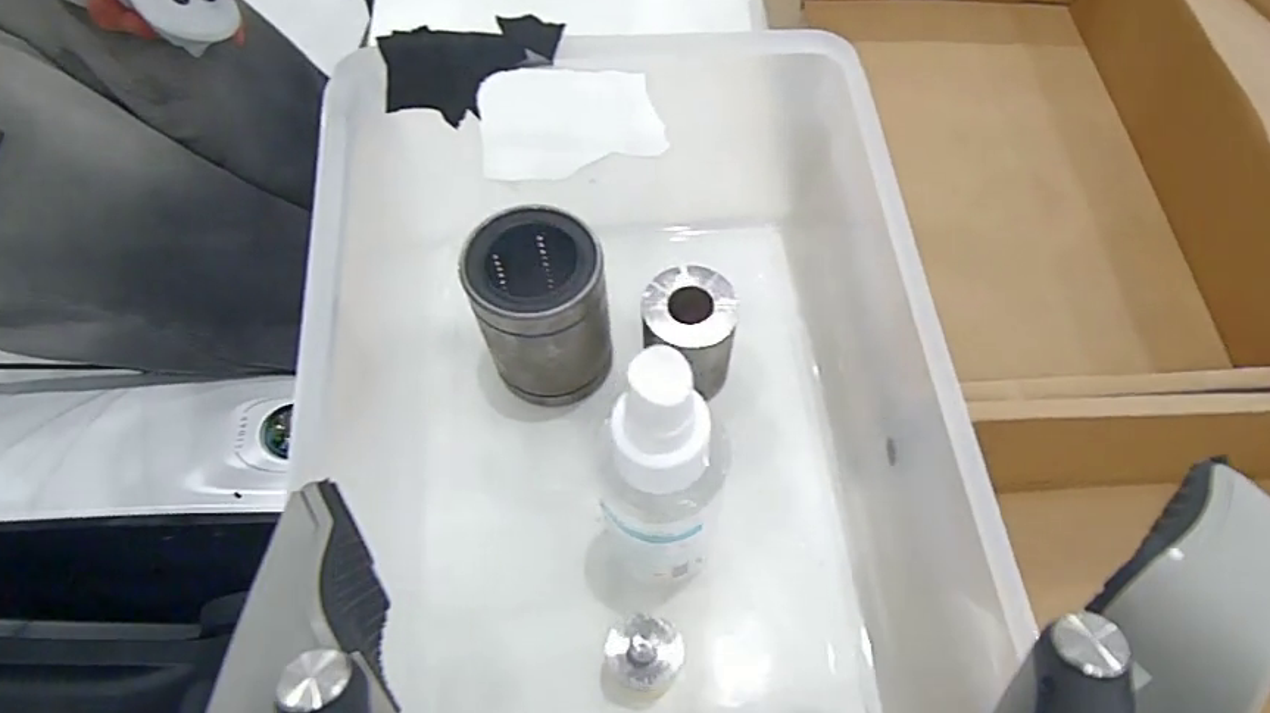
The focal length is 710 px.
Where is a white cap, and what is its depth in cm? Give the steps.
Pixel: (662, 419)
Opposite edges: (609, 419), (710, 419)
Span in the image = 710 - 609 = 101 px
Actual span: about 2.8 cm
Distance from the camera = focal length * actual span / span in the image = 710 * 2.8 / 101 = 19.7 cm
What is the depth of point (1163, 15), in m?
0.38
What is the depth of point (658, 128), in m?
0.30
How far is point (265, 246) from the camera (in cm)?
55.1
